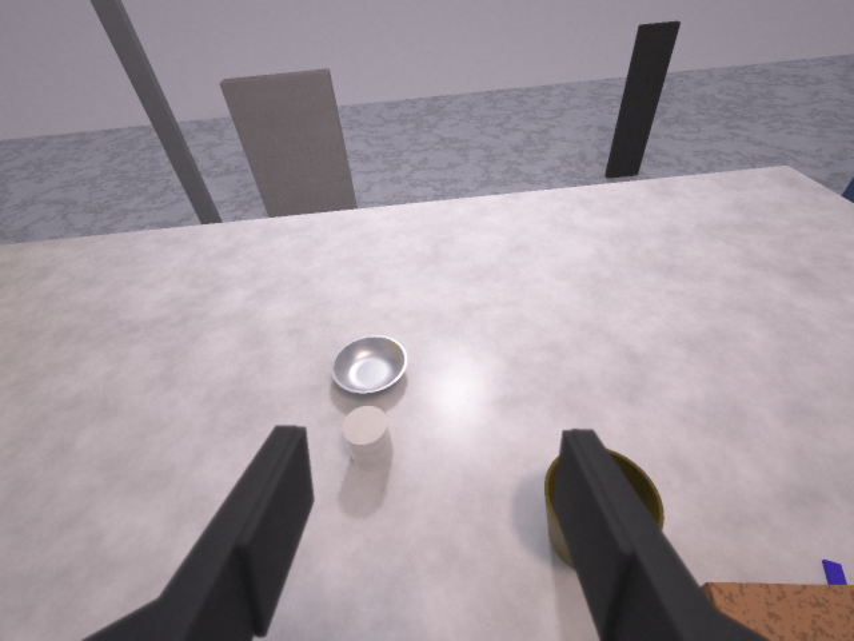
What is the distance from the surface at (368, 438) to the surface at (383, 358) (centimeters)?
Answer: 15
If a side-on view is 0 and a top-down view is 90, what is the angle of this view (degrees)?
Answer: 43
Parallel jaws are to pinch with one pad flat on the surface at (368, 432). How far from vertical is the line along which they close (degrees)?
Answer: 0
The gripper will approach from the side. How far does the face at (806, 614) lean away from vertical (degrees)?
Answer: 90
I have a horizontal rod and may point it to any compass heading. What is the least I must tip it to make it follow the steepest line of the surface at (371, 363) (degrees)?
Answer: 2
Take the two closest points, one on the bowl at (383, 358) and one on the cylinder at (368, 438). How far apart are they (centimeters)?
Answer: 4
